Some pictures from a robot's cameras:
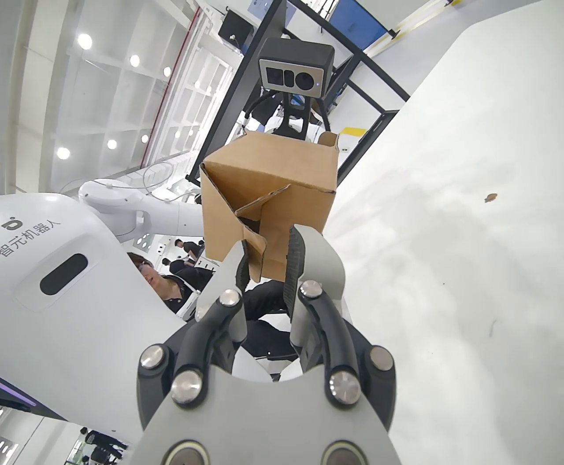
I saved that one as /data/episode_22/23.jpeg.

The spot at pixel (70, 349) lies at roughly 239 millimetres from the camera.
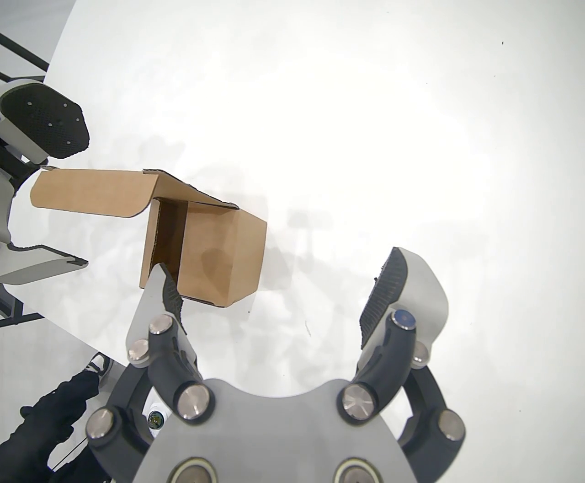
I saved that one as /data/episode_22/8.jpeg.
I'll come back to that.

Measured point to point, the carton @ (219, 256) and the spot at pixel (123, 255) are 200 millimetres apart.
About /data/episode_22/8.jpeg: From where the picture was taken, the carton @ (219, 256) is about 177 millimetres away.
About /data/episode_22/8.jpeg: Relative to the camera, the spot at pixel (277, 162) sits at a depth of 255 millimetres.
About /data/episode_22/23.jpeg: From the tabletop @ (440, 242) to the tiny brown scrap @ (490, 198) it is 77 millimetres.
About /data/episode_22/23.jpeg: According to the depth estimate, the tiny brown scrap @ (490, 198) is 242 millimetres from the camera.
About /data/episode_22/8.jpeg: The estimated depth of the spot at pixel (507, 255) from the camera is 210 millimetres.
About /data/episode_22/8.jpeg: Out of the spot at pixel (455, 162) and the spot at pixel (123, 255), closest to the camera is the spot at pixel (455, 162).
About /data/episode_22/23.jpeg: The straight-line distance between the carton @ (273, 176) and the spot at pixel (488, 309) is 244 millimetres.
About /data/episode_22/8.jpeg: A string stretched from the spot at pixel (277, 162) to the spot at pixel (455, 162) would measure 191 millimetres.
